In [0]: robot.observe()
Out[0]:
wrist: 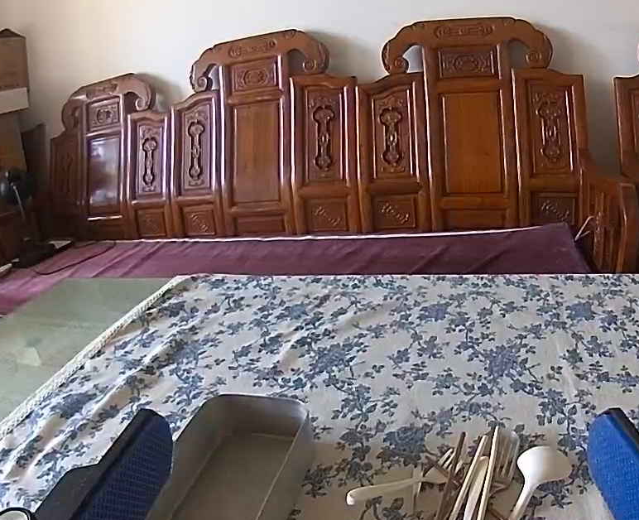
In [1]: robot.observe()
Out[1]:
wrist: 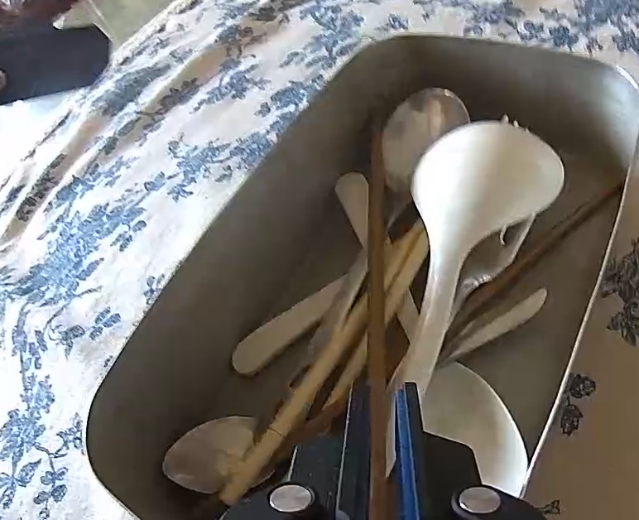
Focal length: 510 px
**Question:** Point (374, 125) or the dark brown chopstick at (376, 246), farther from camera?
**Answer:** point (374, 125)

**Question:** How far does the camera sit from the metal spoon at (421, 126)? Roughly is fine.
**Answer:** 0.2 metres

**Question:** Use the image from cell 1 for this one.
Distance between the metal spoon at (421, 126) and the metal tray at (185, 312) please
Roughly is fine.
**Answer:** 0.1 metres

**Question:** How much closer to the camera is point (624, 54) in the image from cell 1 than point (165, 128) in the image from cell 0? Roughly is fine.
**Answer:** 1.6 metres

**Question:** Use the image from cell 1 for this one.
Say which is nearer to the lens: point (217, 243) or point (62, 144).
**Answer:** point (217, 243)

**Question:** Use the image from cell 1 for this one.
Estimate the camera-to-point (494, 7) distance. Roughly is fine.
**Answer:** 0.3 metres

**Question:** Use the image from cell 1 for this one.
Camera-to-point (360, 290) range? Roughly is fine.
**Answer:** 0.2 metres

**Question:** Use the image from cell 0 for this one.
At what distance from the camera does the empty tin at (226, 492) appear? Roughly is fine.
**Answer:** 0.5 metres

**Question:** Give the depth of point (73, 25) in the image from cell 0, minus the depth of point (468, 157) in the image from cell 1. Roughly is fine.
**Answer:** 1.7 metres

